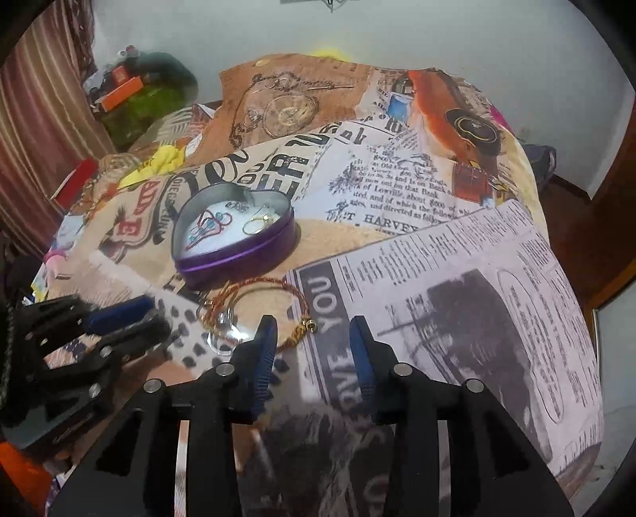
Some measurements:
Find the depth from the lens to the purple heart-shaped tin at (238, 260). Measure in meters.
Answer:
Approximately 0.163 m
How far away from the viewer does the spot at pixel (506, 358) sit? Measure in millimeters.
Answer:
Approximately 115 mm
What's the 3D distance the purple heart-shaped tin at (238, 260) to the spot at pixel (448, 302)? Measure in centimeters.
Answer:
Approximately 14.8 cm
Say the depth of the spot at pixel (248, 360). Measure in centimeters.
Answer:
Approximately 8.6 cm
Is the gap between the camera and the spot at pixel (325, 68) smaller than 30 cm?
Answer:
No
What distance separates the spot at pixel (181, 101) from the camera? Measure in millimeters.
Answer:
Approximately 1293 mm
